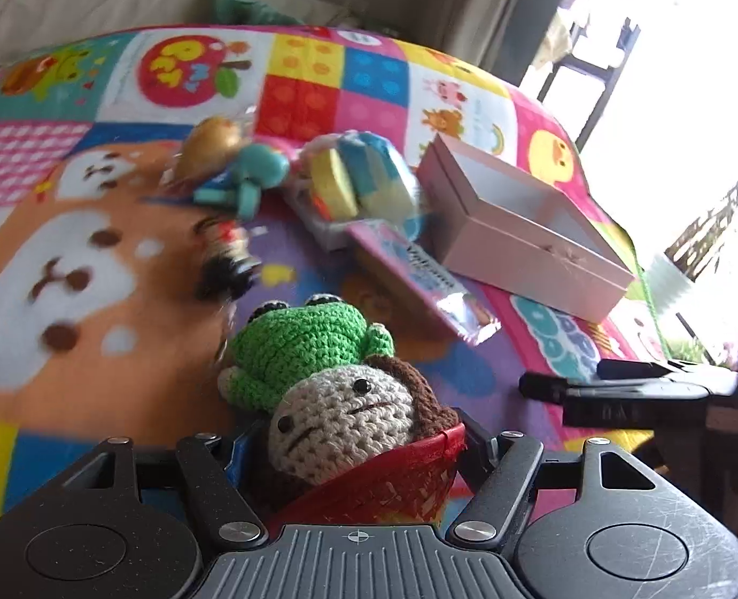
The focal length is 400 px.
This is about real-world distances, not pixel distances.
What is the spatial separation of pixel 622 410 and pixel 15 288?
1.121 feet

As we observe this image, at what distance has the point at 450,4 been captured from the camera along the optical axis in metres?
0.793

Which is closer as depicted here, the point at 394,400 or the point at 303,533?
the point at 303,533

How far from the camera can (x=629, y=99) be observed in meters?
2.037

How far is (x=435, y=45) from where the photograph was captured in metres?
0.873

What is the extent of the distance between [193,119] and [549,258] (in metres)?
0.407

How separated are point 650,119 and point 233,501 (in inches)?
113.61

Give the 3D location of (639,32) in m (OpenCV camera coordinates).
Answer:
(1.830, -1.830, 1.760)

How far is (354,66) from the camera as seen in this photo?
0.482 metres

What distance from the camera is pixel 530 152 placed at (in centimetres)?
59.6

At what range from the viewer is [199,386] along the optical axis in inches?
6.62

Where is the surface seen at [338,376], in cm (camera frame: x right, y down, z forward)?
(-0.9, 2.3, 11.8)

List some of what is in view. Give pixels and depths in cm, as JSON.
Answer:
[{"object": "crocheted doll", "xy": [339, 419], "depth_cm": 10.7}, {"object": "green frog hat", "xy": [302, 351], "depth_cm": 13.4}, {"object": "red woven ball", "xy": [388, 479], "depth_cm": 9.2}]

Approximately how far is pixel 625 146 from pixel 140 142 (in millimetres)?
2816

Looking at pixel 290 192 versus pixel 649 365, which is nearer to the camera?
pixel 649 365

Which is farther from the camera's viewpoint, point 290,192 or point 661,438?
point 290,192

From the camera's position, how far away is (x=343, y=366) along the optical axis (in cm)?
12.3

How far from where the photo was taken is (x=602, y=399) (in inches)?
7.11
